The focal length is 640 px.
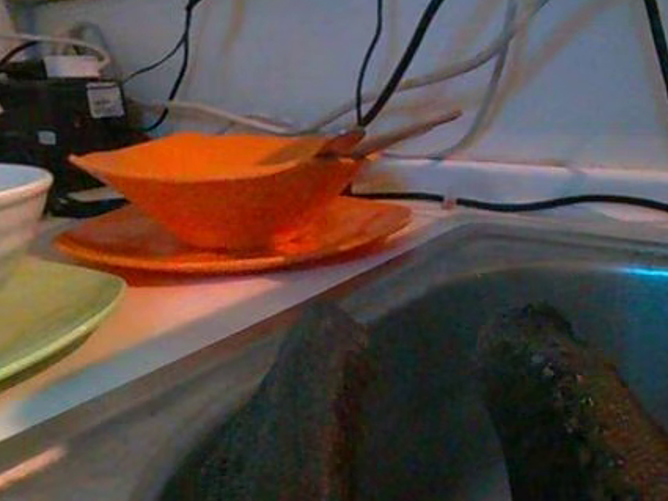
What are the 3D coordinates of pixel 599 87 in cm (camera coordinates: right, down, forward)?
(18.4, -11.3, 43.8)

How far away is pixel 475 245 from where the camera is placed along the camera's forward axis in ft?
1.328

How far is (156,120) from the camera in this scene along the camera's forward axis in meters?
0.683

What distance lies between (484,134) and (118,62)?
436 mm

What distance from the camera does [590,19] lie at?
0.429 m

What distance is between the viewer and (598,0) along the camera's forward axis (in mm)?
423

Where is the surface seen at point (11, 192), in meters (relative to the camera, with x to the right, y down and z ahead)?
(-0.113, -0.020, 0.233)

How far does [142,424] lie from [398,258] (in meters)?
0.208

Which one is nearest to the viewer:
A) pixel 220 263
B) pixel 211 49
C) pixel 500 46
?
pixel 220 263

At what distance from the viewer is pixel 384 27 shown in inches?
20.30

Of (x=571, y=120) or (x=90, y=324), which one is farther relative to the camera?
(x=571, y=120)

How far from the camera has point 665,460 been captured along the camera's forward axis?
2.40 inches

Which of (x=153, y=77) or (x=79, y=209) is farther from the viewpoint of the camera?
(x=153, y=77)

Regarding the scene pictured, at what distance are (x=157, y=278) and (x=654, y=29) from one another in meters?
0.307

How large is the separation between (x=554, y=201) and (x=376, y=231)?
15.2 cm

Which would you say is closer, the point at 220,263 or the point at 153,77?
the point at 220,263

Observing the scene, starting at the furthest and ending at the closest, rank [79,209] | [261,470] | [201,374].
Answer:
[79,209] → [201,374] → [261,470]

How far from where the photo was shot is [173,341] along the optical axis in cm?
28.2

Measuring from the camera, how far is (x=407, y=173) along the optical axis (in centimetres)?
52.9

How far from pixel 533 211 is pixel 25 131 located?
0.482 metres

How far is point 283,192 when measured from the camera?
0.362m

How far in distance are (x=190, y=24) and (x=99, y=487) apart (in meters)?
0.548

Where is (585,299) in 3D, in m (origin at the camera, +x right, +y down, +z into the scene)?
(0.149, 0.029, 0.369)
